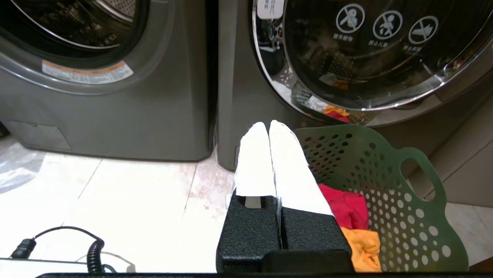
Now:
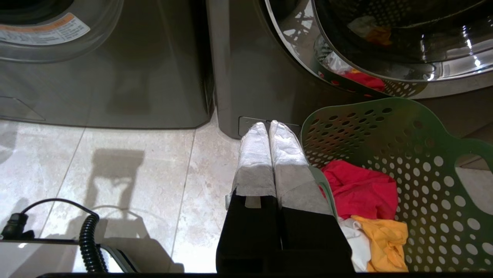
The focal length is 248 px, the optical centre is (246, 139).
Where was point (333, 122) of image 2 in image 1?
[308, 143]
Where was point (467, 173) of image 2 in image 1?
hidden
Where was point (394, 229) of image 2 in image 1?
[367, 238]
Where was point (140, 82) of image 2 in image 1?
[160, 114]
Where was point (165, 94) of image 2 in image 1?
[178, 127]
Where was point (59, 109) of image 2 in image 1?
[88, 138]
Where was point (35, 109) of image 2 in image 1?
[66, 139]
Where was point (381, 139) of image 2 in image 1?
[350, 163]
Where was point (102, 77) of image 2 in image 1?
[132, 110]
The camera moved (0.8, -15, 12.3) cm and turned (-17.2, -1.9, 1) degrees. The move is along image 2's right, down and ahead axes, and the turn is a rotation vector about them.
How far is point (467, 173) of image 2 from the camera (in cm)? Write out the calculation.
Match in image 1: hidden, so can't triangulate
Estimated depth ≈ 74.9 cm
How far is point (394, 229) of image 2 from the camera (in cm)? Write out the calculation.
Match in image 1: (367, 238)
Lens distortion: small
With the camera's turn undone = (367, 238) rotated by (17.2, 1.9, -1) degrees = (370, 158)
Shift in y = 158 - 229 = -71 px
Pixels from centre = 158 - 139 = 19 px
Depth = (focal length * move down - pixels from centre * move ahead) / shift = (248 * (-15) - 19 * 12.3) / (-71) = (-3720 - 233.7) / (-71) = -3953.7 / (-71) = 55.7 cm
